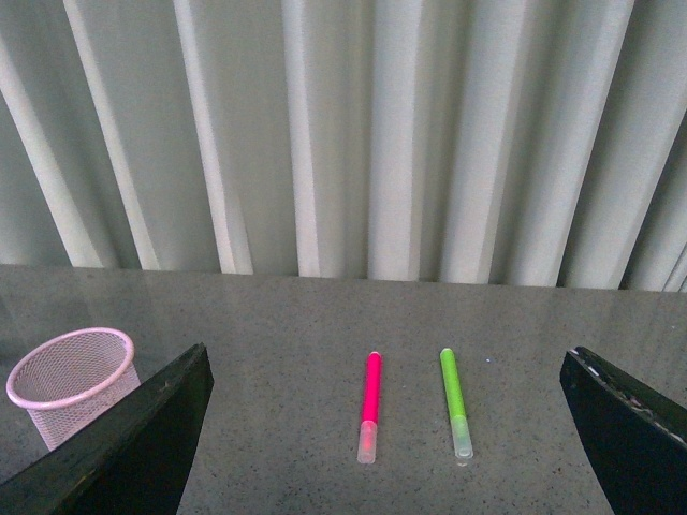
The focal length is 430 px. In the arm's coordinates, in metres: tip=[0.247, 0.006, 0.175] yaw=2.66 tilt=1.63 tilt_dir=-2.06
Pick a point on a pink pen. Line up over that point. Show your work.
Pink pen: at (373, 378)
Where the gripper would land: below the picture
Offset right in the picture ≈ 0.015 m
Offset up in the picture ≈ 0.266 m
Picture right, in the arm's axes = (cos(yaw), sin(yaw)) = (cos(2.66), sin(2.66)) = (-0.886, 0.463)
Picture up, in the arm's axes = (-sin(yaw), cos(yaw)) = (-0.463, -0.886)
Move = offset right · picture right + offset up · picture up = 0.015 · (-0.886, 0.463) + 0.266 · (-0.463, -0.886) = (-0.136, -0.229) m
New position = tip + move = (0.247, 0.006) + (-0.136, -0.229) = (0.111, -0.223) m
Distance to move = √((-0.136)² + (-0.229)²) = 0.266 m
Already lined up (within 0.02 m)? 0.266 ≥ 0.02, so no
